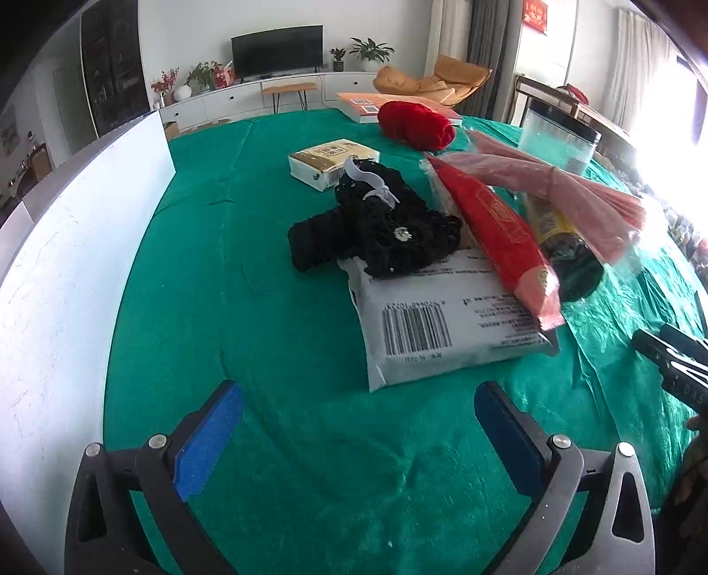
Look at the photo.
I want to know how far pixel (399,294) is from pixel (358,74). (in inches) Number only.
109.4
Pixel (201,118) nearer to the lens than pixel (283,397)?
no
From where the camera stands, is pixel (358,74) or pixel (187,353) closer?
pixel (187,353)
